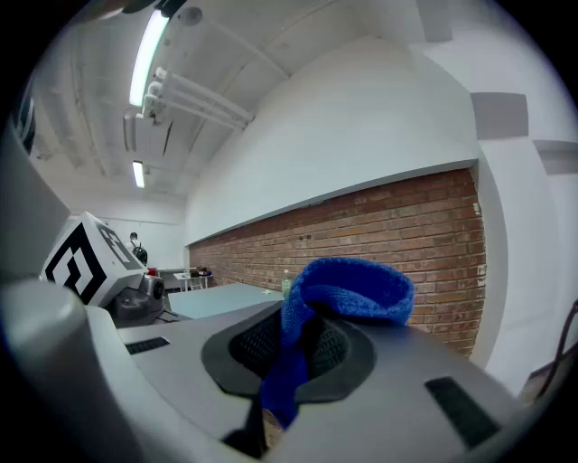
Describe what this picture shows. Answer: A gripper holds a blue cloth in a white-walled room with a strip of brick wall, ceiling lights and a pale table in the background.
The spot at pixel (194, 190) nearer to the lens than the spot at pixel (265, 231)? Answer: no
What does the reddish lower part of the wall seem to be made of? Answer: It seems to be made of bricks.
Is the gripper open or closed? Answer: Closed, on a blue cloth
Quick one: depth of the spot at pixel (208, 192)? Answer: approx. 7.3 feet
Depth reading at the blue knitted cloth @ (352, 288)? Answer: approx. 0.3 feet
